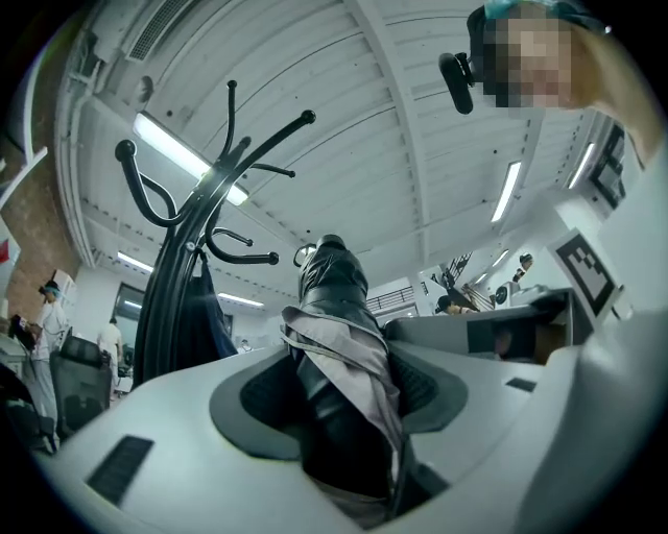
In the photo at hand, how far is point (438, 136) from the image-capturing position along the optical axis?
1234 millimetres

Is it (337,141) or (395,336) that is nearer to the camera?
(395,336)

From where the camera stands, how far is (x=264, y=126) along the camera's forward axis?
1.058 meters

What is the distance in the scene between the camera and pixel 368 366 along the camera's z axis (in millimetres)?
78

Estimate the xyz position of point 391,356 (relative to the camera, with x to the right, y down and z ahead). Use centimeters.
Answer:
(3.6, 5.8, 8.9)

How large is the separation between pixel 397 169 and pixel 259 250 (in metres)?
2.391

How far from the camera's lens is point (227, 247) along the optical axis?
2.306 m

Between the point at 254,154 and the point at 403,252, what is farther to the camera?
the point at 403,252

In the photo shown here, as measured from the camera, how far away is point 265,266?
9.770ft

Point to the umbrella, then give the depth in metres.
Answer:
[334,313], 0.100 metres

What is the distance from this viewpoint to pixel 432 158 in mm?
1468

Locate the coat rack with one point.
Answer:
(182,271)

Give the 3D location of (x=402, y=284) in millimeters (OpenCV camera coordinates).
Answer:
(1667, 479, 3763)

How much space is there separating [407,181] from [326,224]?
126.2 cm

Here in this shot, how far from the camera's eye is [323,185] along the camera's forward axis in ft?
5.617

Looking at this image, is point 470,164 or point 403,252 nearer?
point 470,164

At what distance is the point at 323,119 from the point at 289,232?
1.534 m

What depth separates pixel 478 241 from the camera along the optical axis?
9.670ft

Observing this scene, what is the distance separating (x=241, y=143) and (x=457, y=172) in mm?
2469
